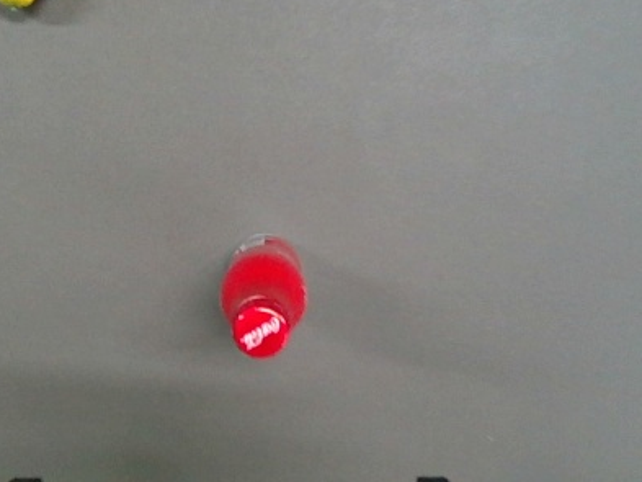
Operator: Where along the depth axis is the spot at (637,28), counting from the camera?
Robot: 0.494 m or so.
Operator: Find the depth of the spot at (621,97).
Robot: Close to 0.499 m.
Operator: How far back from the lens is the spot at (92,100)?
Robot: Close to 0.457 m.
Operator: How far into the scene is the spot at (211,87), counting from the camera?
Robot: Roughly 0.465 m.
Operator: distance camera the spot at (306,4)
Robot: 0.466 m from the camera.
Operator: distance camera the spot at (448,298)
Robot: The depth is 0.503 m.
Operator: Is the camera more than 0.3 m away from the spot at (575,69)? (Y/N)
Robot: Y
